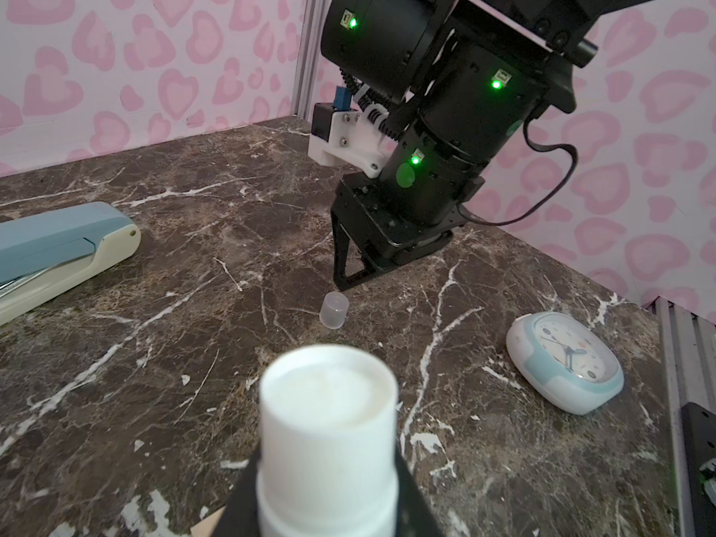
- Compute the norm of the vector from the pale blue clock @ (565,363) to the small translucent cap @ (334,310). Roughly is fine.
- ~223 mm
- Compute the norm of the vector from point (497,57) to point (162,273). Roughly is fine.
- ~330 mm
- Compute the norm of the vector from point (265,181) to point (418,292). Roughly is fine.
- ~271 mm
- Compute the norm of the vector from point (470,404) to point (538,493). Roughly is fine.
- ~74 mm
